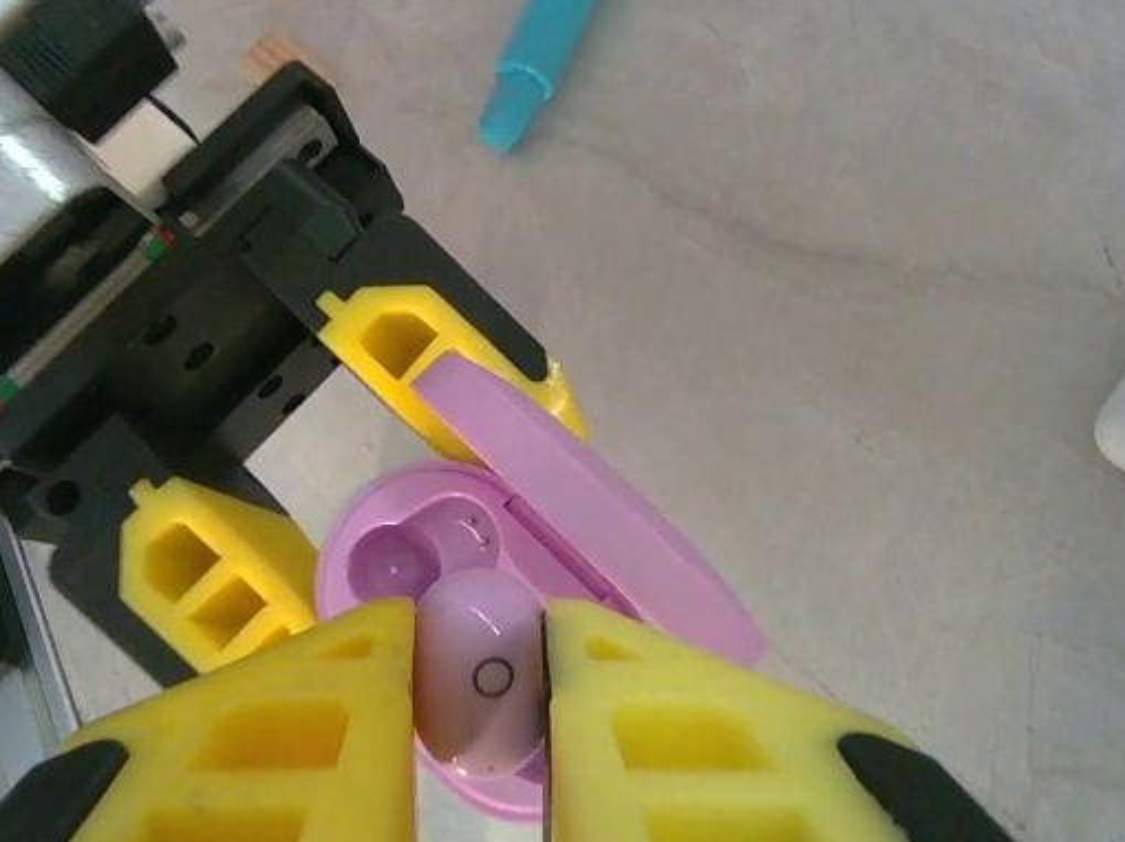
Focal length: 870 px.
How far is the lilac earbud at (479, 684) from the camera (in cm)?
8.0
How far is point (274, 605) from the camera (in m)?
0.137
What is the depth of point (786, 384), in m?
0.342
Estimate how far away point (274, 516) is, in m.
0.165
